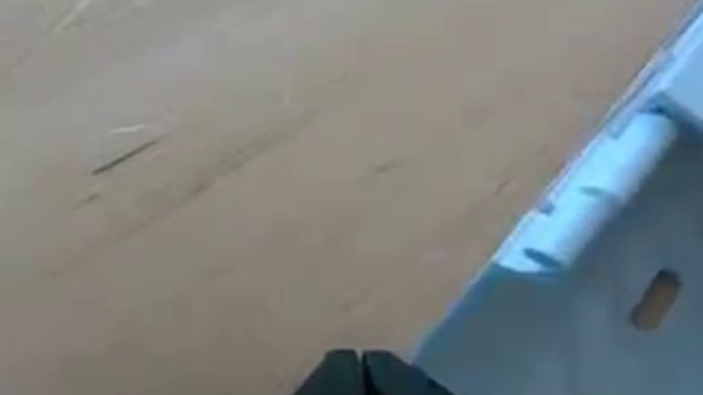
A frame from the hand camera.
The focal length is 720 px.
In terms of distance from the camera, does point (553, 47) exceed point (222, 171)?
Yes.

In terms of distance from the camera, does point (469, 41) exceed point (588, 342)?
Yes.

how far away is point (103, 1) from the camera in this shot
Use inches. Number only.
5.0

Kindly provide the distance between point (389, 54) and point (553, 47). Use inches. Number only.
1.2

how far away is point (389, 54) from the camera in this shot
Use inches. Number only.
5.2

